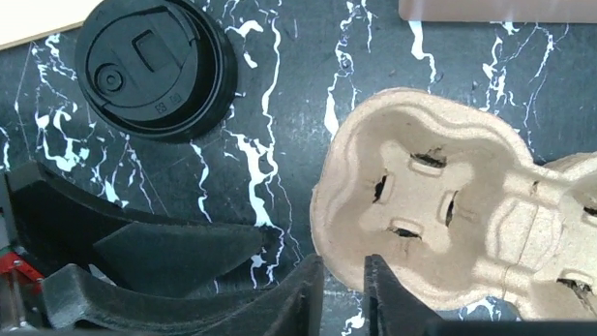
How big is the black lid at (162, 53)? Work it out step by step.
Real size ~ 8.5 cm
Opposite edges: (124, 131), (188, 2)
Apparent size = sqrt((188 - 124)**2 + (131 - 2)**2) = 144 px
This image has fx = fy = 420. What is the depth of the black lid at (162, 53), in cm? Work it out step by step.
Depth = focal length * real size / apparent size = 420 * 8.5 / 144 = 24.8 cm
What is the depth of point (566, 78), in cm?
27.0
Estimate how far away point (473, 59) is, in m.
0.27
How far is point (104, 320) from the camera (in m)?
0.12
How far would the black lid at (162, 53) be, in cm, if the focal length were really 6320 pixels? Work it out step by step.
Depth = focal length * real size / apparent size = 6320 * 8.5 / 144 = 373.1 cm
